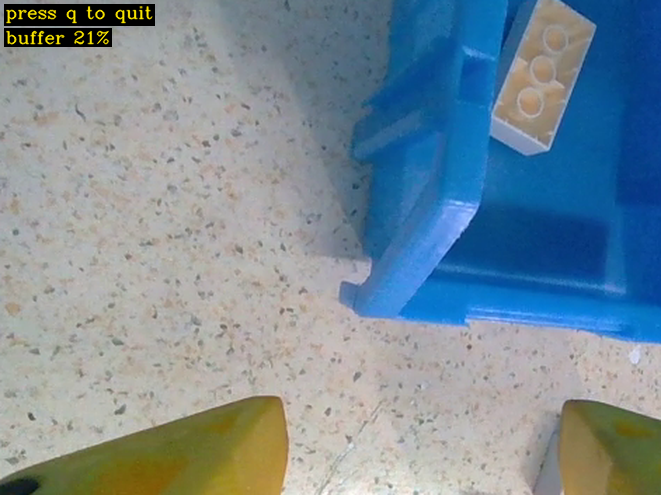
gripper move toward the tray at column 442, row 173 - right 0.4 cm; up 2.6 cm; forward 5.2 cm
